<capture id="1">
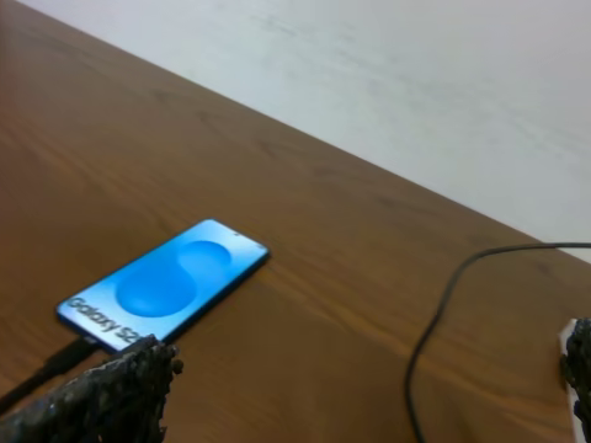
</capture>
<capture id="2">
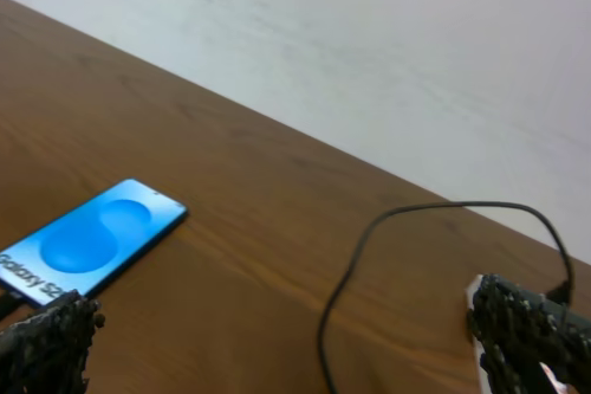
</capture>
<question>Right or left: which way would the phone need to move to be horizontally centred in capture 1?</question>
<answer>Right.</answer>
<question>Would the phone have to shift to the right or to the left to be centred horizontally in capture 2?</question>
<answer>Right.</answer>
